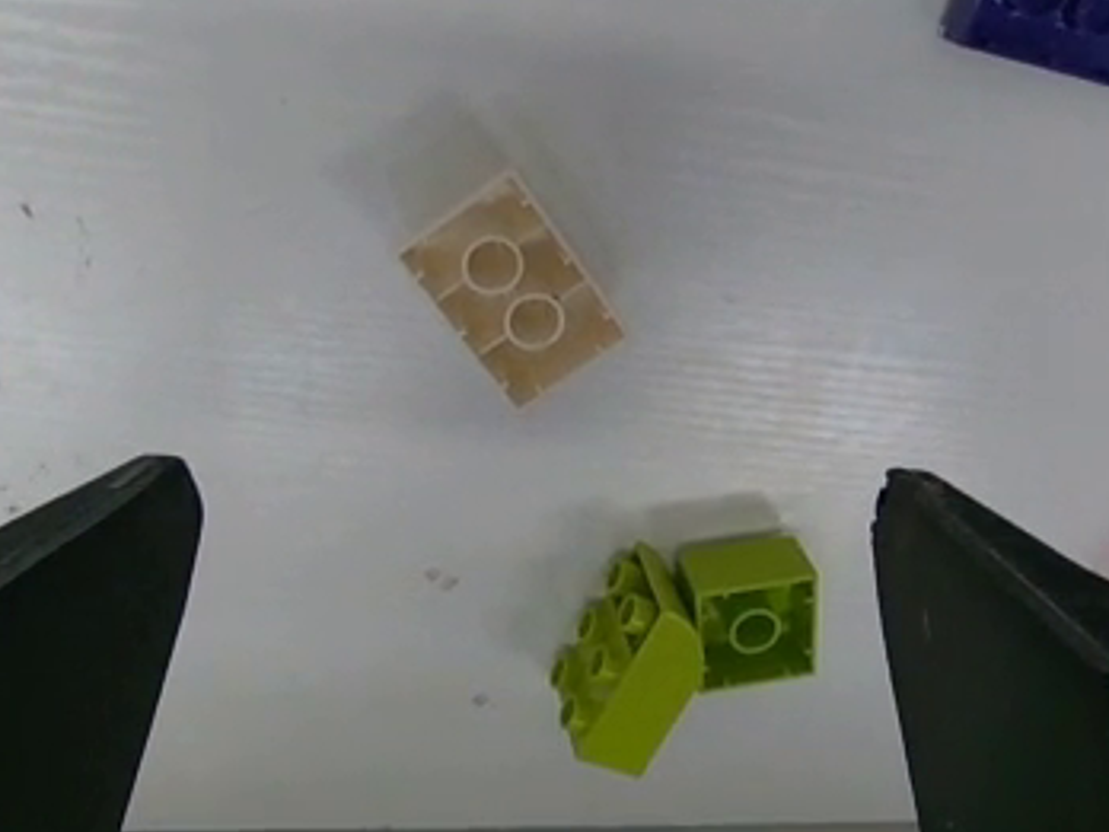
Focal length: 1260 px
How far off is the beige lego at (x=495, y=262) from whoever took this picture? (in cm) About 26.5 cm
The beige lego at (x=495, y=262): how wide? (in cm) About 2.9 cm
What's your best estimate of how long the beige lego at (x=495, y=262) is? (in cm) About 4.4 cm
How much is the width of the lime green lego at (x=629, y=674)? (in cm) About 3.3 cm
